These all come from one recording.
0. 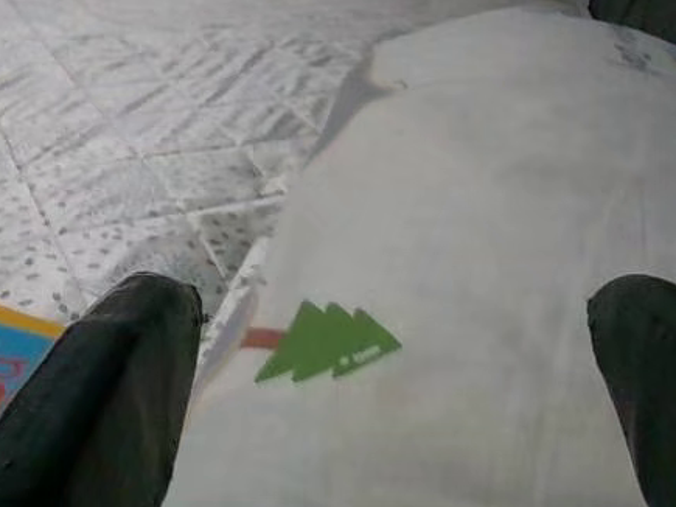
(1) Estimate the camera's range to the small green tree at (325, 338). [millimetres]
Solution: I'd estimate 218mm.
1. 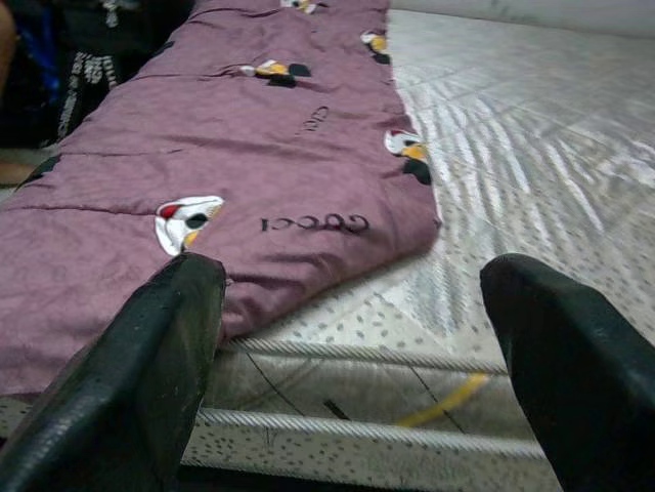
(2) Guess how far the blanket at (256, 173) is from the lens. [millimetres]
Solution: About 446mm from the camera.
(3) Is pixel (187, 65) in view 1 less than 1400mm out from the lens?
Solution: yes
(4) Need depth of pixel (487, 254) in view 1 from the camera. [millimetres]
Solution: Depth: 482mm.
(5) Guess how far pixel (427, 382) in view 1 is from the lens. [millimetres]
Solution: It's roughly 362mm from the lens.
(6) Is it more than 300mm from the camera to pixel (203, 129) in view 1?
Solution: yes
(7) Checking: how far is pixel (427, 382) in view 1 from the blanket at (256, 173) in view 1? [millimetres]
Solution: It's about 267mm.
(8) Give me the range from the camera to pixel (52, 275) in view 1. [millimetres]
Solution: The depth is 368mm.
